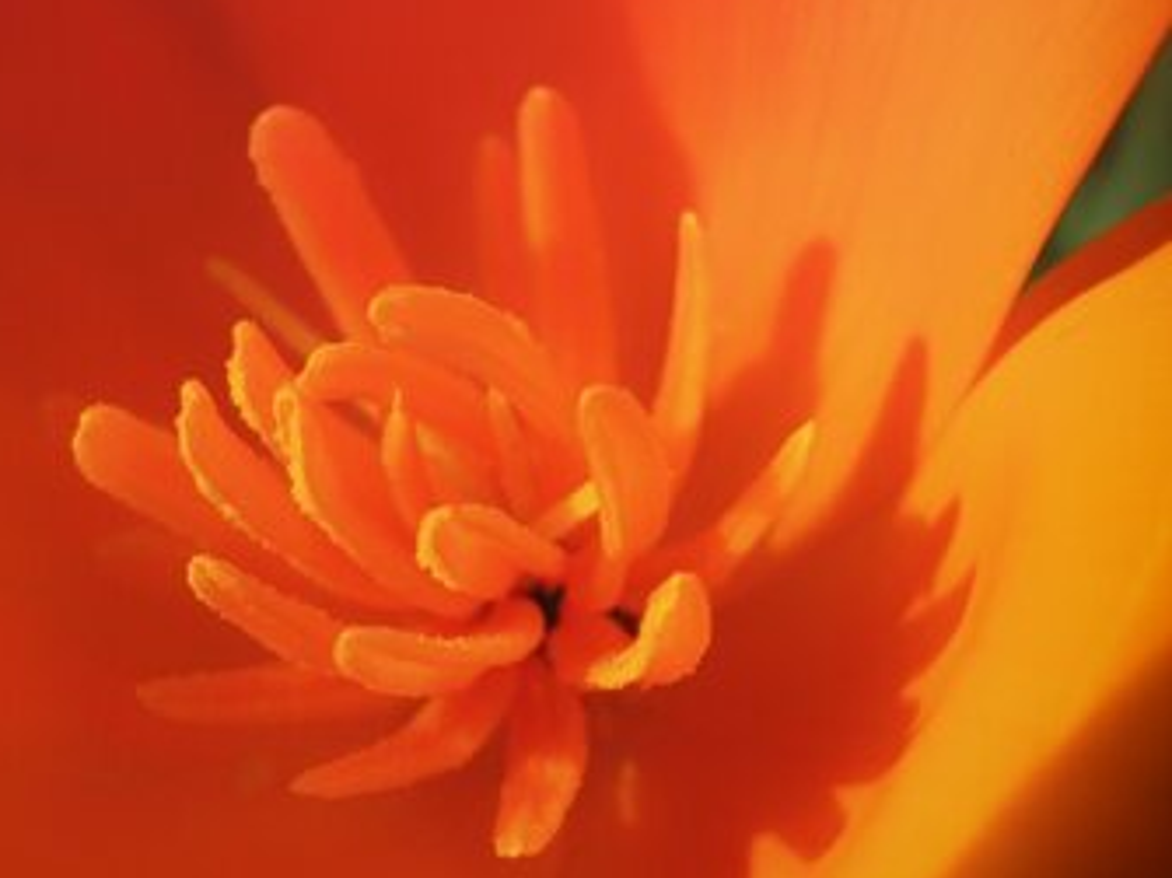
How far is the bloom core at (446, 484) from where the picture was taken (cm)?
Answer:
~8 centimetres
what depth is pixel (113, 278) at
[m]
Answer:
~0.09 metres
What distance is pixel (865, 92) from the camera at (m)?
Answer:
~0.08 metres
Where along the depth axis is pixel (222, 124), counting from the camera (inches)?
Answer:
~3 inches
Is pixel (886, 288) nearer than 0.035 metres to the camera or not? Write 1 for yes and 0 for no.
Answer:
0
